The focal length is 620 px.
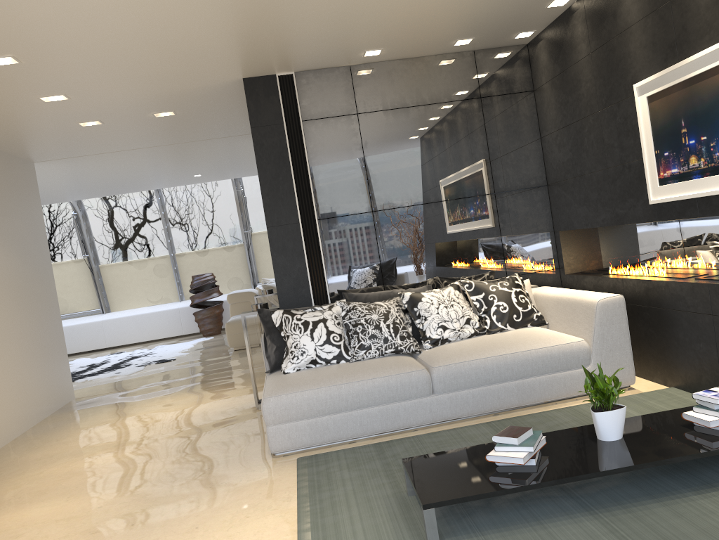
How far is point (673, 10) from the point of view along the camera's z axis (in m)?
3.70

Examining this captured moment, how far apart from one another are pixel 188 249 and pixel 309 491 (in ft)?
33.8

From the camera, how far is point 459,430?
4.09 metres

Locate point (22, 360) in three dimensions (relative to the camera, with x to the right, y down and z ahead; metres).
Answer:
(-3.44, 0.92, 6.37)

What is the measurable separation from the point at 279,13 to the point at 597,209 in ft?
9.26

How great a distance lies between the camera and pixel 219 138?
25.6ft

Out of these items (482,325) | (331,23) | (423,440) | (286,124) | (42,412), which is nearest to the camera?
(423,440)

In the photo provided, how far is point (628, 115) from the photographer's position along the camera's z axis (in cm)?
432

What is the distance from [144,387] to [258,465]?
13.4 feet

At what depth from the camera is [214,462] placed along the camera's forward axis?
14.0 ft

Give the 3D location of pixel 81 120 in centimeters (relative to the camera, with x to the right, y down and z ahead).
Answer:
(-266, -143, 597)

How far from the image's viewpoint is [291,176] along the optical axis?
18.0ft

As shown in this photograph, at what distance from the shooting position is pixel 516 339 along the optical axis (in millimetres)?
4568

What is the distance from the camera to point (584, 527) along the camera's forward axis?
2.58 m

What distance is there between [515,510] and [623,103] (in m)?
2.95

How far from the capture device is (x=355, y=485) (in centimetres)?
342

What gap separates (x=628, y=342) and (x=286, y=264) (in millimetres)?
2827

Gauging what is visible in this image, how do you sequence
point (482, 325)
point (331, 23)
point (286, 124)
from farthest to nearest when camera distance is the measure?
1. point (286, 124)
2. point (482, 325)
3. point (331, 23)

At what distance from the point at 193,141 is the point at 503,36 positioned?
4.09 meters

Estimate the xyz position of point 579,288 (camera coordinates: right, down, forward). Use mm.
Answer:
(1929, 163, 5456)

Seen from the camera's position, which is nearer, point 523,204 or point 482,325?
point 482,325

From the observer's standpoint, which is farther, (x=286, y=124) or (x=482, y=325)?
(x=286, y=124)

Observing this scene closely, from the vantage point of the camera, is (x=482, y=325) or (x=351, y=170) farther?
(x=351, y=170)
